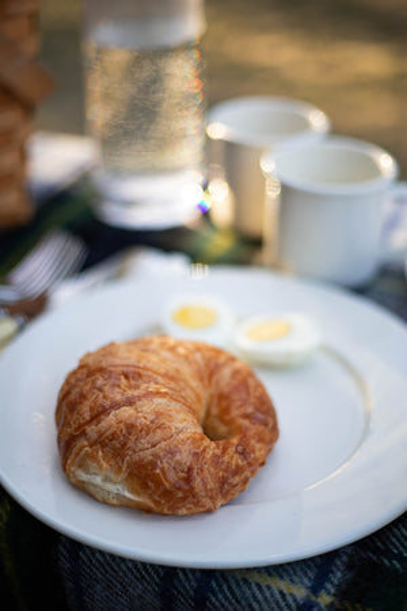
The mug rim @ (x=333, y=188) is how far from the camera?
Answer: The mug rim @ (x=333, y=188) sits 672 mm from the camera.
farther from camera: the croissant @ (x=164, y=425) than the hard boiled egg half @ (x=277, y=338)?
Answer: nope
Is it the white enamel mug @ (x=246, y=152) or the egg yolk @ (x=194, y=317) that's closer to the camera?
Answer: In the comparison between the white enamel mug @ (x=246, y=152) and the egg yolk @ (x=194, y=317), the closer to the camera is the egg yolk.
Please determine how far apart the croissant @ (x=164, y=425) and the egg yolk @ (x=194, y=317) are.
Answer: distance from the croissant @ (x=164, y=425) to the egg yolk @ (x=194, y=317) is roughly 140 mm
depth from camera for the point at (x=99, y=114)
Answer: From where the picture was taken, the point at (x=99, y=114) is about 754 mm away.
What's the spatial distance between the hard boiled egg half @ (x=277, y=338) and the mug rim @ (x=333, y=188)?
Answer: The distance from the hard boiled egg half @ (x=277, y=338) to the mug rim @ (x=333, y=188) is 117 mm.
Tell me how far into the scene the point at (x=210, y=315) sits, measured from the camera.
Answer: The depth of the point at (x=210, y=315) is 644 mm.
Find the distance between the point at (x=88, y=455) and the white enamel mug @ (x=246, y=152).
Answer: The point at (x=88, y=455) and the white enamel mug @ (x=246, y=152) sit about 307 mm from each other.
